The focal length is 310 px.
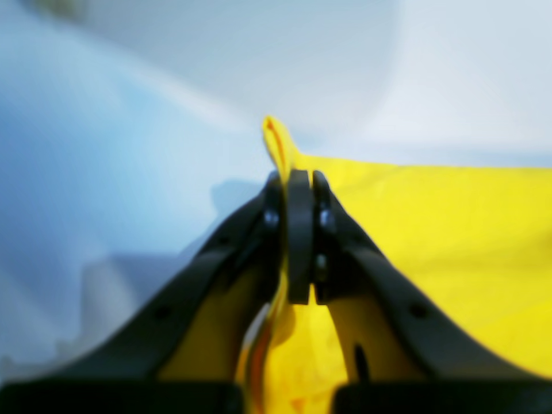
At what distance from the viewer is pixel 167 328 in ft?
0.195

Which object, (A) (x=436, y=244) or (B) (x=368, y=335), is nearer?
(B) (x=368, y=335)

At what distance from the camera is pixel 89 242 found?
0.543 ft

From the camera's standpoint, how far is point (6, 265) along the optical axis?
16.6cm

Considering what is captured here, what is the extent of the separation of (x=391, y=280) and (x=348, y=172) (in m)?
0.098

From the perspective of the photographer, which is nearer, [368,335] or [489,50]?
[368,335]

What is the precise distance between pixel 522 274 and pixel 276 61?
173 millimetres

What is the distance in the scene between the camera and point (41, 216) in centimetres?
16.8

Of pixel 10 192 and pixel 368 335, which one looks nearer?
pixel 368 335

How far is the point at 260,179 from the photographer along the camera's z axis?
6.51 inches

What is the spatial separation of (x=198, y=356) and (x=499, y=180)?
16.8 cm

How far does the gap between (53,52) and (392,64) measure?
0.189m

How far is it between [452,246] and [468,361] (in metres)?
0.119

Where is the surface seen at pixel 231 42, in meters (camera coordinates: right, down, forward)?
(-0.024, -0.092, 0.177)

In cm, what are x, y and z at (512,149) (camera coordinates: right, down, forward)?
(12.9, -3.1, 16.2)

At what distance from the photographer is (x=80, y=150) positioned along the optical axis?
172 millimetres

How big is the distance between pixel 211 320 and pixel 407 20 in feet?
0.625

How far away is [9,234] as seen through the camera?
6.60 inches

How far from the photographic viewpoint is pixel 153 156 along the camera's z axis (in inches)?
6.68

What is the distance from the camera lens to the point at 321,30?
0.576ft

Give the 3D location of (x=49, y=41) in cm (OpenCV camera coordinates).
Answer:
(-12.7, -9.3, 18.2)
